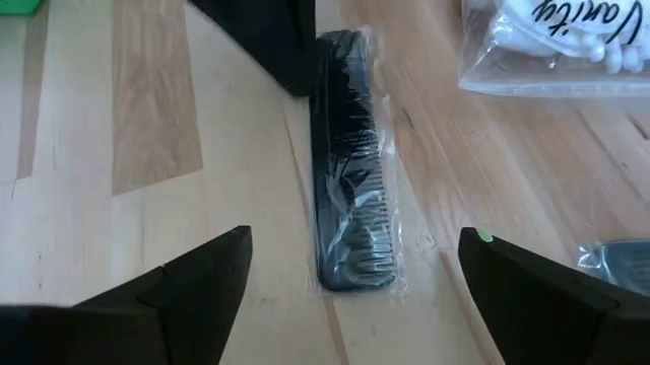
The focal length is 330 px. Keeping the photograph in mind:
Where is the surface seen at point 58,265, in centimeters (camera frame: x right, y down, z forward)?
(-11.9, 3.6, 14.6)

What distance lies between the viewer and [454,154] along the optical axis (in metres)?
0.139

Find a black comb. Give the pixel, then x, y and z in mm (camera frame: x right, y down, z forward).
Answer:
(350, 183), at (11, -1, 140)

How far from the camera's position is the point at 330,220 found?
0.135 meters

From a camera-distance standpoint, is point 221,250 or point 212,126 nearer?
point 221,250

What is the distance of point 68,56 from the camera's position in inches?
7.75

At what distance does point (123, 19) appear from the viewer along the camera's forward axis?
202 millimetres

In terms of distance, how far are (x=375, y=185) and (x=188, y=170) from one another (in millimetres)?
87

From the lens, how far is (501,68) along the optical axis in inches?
5.79

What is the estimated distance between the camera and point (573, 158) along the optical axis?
0.131 metres

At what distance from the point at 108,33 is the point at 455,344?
0.246 m

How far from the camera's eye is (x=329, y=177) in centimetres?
14.2

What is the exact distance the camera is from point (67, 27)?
207 millimetres

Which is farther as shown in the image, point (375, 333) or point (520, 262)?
point (375, 333)

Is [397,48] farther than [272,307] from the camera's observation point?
Yes

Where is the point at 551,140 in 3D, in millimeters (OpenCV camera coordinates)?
(93, -18, 135)

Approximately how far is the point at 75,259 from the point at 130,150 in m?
0.055

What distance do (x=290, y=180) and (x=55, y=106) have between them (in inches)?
5.79
